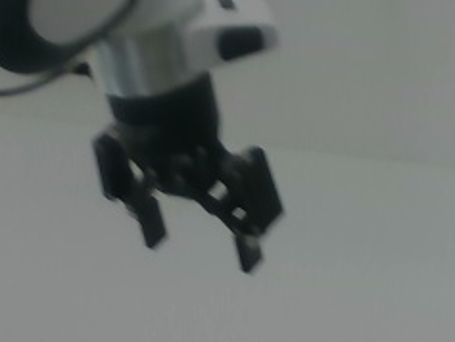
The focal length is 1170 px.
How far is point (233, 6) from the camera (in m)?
0.776
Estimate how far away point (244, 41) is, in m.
0.771
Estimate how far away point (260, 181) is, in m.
0.819
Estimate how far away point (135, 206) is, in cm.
89.0
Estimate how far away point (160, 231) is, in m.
0.919
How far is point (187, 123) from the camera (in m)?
0.791
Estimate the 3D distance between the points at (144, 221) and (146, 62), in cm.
18.2
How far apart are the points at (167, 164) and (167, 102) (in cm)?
7.3
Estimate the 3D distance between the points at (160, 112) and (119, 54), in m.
0.053
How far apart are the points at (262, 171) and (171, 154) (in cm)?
6.5
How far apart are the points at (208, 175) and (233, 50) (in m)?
0.098
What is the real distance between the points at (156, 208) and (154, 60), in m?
0.185
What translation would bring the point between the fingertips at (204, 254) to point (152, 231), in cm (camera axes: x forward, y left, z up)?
1.1, 4.1, 1.7
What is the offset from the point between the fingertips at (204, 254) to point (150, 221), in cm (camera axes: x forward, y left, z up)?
0.7, 4.2, 2.5
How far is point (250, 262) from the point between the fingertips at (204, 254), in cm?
5.1
